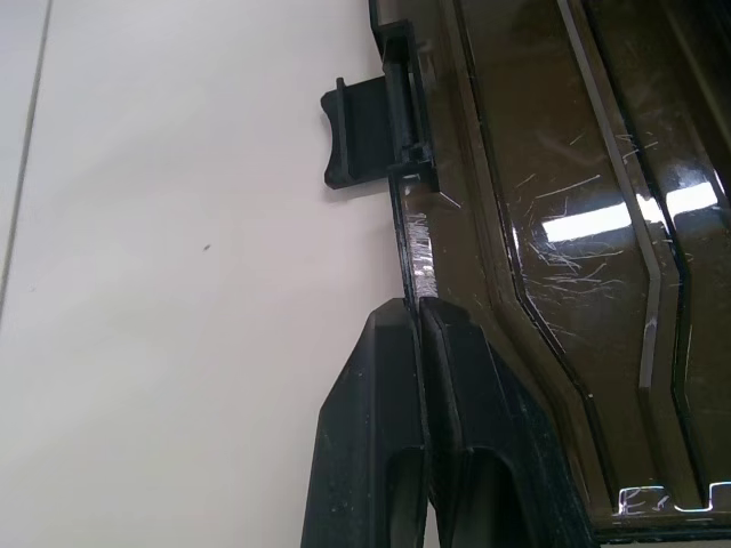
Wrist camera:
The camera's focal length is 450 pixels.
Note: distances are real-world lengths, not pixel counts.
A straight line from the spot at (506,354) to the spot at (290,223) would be 7 cm long.
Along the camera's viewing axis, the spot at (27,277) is 14 cm out.
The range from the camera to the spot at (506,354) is 9 cm.
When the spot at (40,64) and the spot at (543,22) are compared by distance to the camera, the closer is the spot at (543,22).
